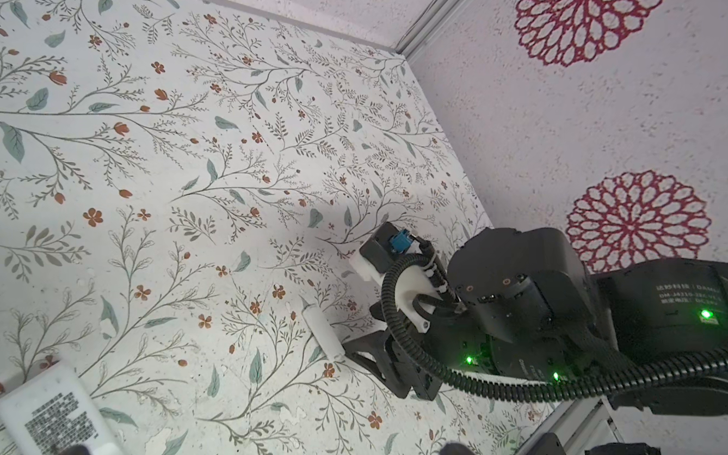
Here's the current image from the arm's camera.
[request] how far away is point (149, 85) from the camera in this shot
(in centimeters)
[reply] 39.0
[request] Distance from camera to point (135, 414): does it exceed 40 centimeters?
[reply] No
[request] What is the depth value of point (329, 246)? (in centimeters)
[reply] 47.3
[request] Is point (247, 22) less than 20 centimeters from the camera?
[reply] No
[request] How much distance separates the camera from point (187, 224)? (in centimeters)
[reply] 34.7
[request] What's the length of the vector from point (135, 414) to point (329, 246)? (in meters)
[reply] 0.286
